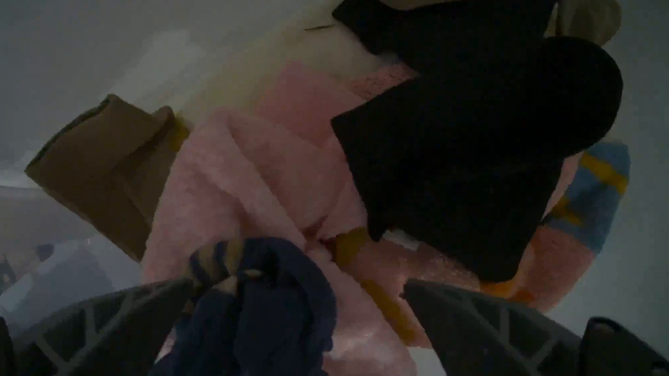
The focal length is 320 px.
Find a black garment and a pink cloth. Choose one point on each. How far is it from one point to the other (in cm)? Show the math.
Black garment: pixel (456, 153), depth: about 14.6 cm
Pink cloth: pixel (249, 176), depth: about 15.2 cm
Gap in the image plane: about 9.7 cm
Depth gap = 15.2 - 14.6 = 0.6 cm
Straight-line distance = sqrt(gap in the image plane^2 + depth gap^2) = sqrt(9.7^2 + 0.6^2) = 9.7 cm
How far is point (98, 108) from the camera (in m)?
0.168
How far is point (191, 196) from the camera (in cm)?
15.0
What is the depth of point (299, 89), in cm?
17.5
